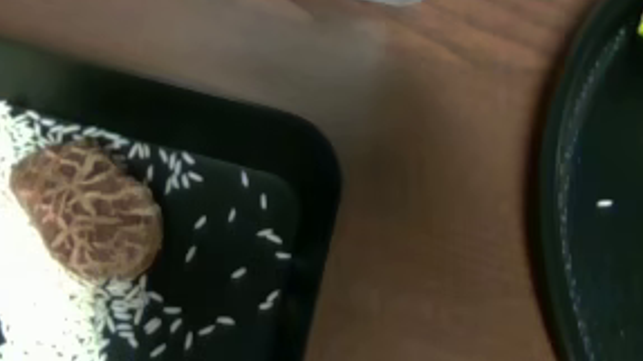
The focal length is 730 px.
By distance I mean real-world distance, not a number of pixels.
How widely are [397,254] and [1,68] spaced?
0.18 m

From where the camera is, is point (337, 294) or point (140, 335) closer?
point (140, 335)

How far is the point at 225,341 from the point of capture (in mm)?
276

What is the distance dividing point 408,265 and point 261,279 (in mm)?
62

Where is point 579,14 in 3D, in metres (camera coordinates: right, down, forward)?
(0.124, -0.080, 0.359)

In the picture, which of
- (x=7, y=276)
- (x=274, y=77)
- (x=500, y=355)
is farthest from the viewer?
(x=274, y=77)

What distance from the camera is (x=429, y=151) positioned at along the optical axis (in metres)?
0.32

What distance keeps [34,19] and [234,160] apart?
10.9 centimetres

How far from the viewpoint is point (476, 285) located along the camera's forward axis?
0.997ft

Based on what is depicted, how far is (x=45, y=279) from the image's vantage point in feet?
0.89

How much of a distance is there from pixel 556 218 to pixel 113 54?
202mm

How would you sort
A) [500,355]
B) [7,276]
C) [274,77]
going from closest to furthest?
[7,276]
[500,355]
[274,77]

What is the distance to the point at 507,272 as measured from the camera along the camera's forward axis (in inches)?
12.13

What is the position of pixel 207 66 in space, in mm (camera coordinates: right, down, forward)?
(-51, -50, 318)

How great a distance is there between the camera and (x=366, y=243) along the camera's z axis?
0.993 feet

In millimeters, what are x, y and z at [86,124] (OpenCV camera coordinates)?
(-97, -23, 296)

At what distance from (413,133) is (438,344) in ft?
0.30

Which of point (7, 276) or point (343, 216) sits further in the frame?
point (343, 216)

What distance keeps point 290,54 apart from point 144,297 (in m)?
0.12

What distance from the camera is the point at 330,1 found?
339 millimetres

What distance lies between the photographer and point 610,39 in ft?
1.12

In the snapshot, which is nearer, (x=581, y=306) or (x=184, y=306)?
(x=184, y=306)

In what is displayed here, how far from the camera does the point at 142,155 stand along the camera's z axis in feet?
0.97
